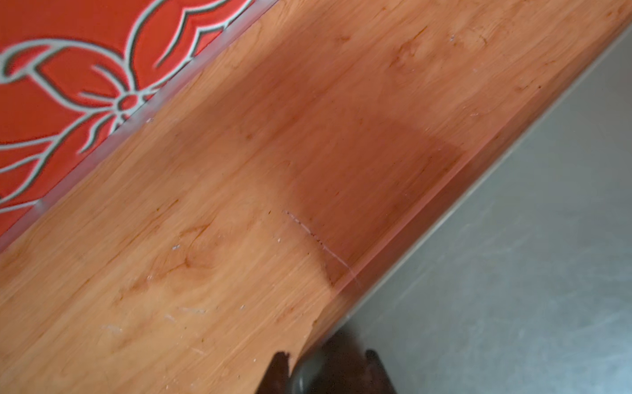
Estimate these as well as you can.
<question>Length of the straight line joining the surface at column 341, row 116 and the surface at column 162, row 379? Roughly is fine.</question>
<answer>0.31 m</answer>
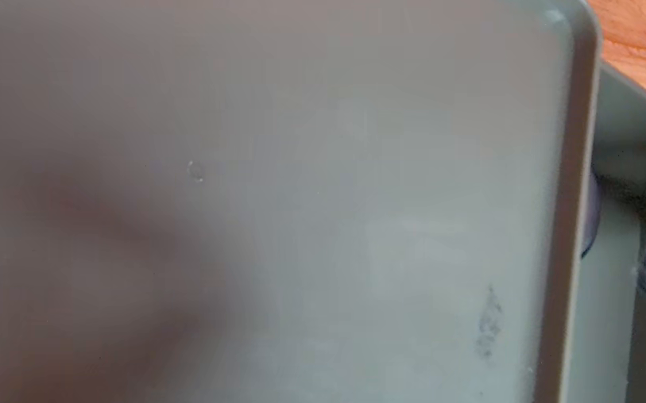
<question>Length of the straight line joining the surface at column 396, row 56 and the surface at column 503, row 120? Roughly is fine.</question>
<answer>0.04 m</answer>
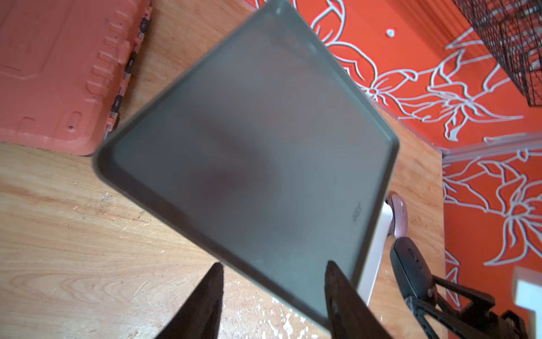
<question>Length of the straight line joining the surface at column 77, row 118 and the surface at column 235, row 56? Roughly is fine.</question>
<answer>0.21 m</answer>
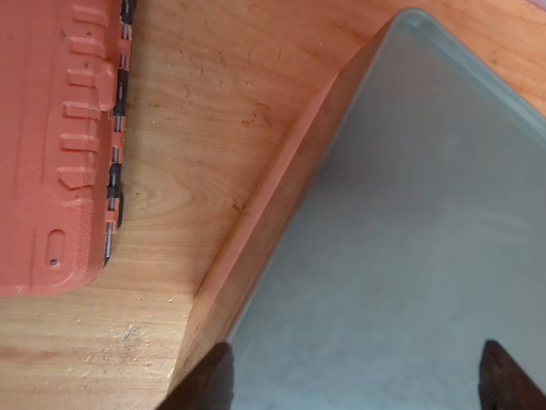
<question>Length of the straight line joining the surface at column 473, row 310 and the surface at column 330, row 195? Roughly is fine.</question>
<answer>0.09 m</answer>
